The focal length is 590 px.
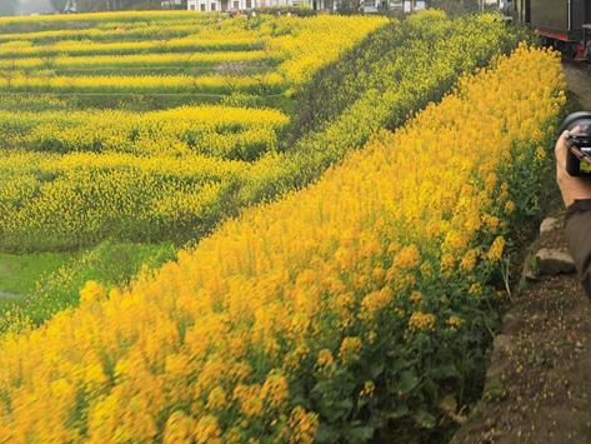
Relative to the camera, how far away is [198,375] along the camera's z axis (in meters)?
2.93

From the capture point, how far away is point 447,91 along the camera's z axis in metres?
10.7

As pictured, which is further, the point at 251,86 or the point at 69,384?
the point at 251,86

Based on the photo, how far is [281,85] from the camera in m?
19.6

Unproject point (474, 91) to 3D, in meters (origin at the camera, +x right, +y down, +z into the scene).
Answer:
(2.55, -1.89, 8.68)

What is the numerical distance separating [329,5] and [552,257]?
145 feet

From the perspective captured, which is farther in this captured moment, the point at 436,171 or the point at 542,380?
the point at 436,171

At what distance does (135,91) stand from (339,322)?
64.8ft

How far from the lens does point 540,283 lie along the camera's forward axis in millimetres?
4983

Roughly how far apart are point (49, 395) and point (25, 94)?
23810 millimetres

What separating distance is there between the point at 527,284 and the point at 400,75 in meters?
10.6

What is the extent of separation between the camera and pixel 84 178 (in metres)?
14.5

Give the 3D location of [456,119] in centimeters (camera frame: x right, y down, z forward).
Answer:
(186, -121, 706)

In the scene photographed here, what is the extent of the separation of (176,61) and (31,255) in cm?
1415

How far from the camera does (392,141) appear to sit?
24.7 feet

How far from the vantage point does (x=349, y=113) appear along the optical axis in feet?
44.8

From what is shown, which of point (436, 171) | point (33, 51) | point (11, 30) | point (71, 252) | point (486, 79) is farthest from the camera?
point (11, 30)

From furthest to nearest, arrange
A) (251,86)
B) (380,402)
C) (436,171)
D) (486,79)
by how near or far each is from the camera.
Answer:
1. (251,86)
2. (486,79)
3. (436,171)
4. (380,402)

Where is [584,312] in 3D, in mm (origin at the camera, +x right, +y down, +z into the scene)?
(1975, 602, 4403)

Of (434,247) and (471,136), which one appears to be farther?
(471,136)

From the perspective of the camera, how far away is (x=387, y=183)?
5.08 m

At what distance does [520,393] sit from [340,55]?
1888 centimetres

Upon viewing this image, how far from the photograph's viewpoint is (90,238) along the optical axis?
1269 cm
